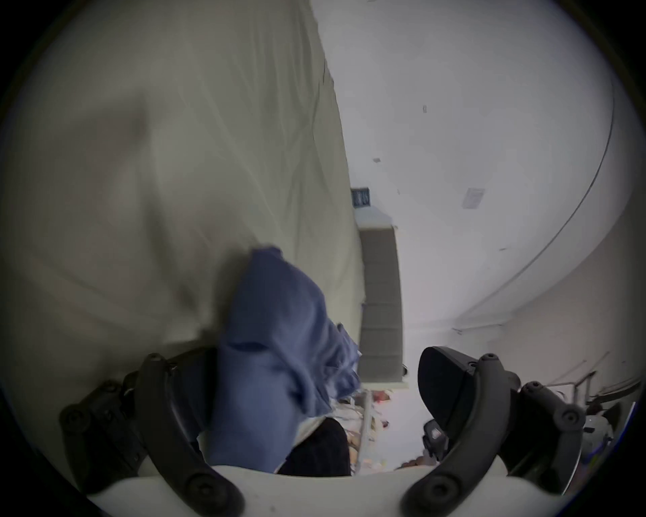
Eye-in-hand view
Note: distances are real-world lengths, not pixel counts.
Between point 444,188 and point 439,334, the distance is 379.4cm.
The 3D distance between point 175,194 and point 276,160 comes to 14.7cm.
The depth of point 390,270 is 129.0cm.
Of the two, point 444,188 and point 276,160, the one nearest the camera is point 276,160.
